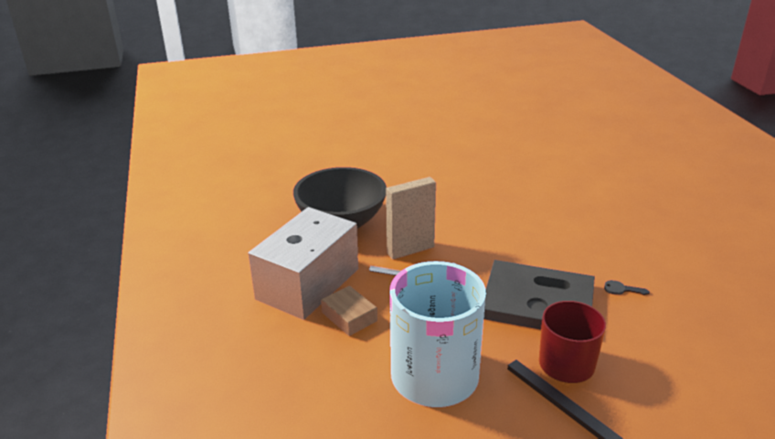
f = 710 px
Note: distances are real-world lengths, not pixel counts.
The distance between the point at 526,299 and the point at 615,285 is 93 mm.
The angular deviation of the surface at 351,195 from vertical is 40 degrees.
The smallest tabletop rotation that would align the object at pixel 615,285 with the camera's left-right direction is 16 degrees.
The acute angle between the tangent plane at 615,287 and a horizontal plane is 2 degrees.
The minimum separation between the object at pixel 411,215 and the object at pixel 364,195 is 27 mm.
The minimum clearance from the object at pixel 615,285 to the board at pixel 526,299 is 10 mm.
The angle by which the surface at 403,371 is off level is 90 degrees.
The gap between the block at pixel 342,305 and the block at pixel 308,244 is 8 mm.
